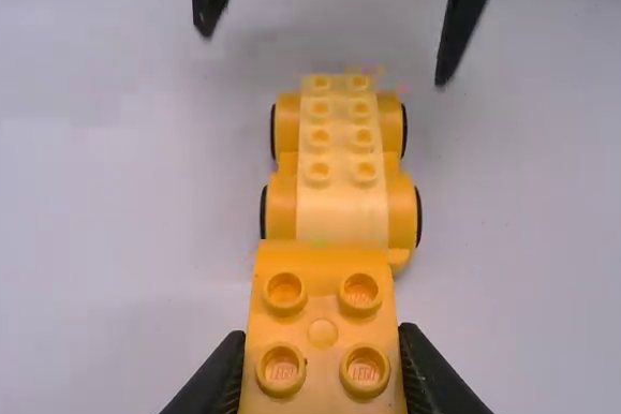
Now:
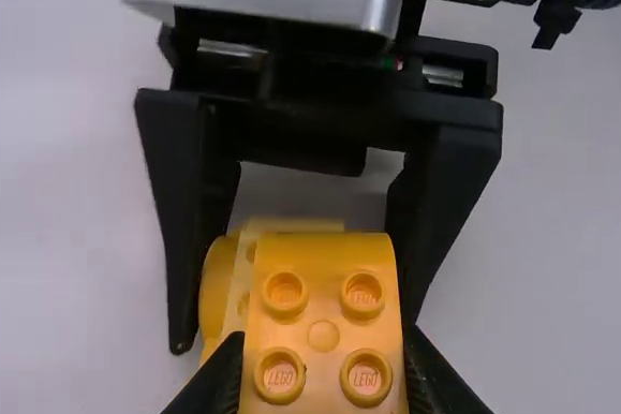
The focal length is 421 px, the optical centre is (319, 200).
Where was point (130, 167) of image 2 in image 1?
[184, 103]
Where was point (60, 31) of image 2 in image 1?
[90, 3]
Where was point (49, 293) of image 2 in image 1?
[142, 197]
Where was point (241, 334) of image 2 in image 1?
on the gripper
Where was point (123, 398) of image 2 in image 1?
[223, 259]
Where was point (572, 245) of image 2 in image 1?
[551, 127]
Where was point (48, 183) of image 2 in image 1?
[117, 120]
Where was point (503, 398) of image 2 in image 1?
[512, 230]
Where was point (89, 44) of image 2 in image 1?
[120, 12]
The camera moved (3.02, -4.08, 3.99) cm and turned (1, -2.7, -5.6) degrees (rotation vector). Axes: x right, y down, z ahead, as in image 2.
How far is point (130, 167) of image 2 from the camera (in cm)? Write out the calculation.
Match in image 1: (184, 103)
Lens distortion: small
Without the rotation = (184, 103) rotated by (-1, 2.7, 5.6) degrees = (216, 100)
Shift in x = 216 - 130 = 86 px
Pixels from centre = 216 - 319 = -103 px
Depth = (focal length * move right - pixels from centre * move ahead) / shift = (421 * 3.02 - (-103) * 3.99) / 86 = (1271.42 - (-410.97)) / 86 = 1682.39 / 86 = 19.6 cm
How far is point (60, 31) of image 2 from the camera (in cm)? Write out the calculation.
Match in image 1: (90, 3)
Lens distortion: small
Without the rotation = (90, 3) rotated by (-1, 2.7, 5.6) degrees = (136, -3)
Shift in x = 136 - 60 = 76 px
Pixels from centre = 136 - 319 = -183 px
Depth = (focal length * move right - pixels from centre * move ahead) / shift = (421 * 3.02 - (-183) * 3.99) / 76 = (1271.42 - (-730.17)) / 76 = 2001.59 / 76 = 26.3 cm
